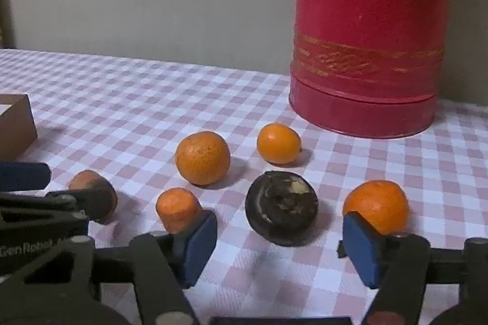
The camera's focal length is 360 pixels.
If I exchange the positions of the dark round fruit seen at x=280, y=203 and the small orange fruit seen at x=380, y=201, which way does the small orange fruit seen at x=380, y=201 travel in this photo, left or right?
left
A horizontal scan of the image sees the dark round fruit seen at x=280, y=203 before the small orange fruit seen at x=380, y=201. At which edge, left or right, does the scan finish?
right
